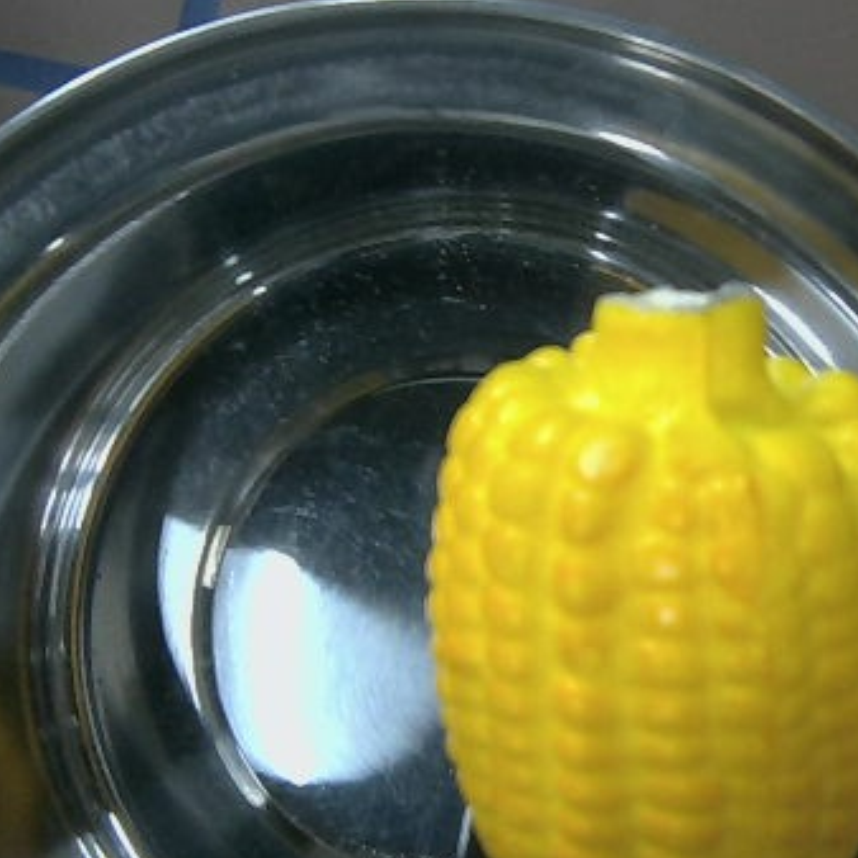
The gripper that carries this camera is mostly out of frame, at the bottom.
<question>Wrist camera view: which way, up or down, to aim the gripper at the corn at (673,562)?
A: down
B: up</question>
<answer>B</answer>
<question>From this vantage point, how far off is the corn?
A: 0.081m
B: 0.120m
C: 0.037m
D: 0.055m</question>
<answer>B</answer>
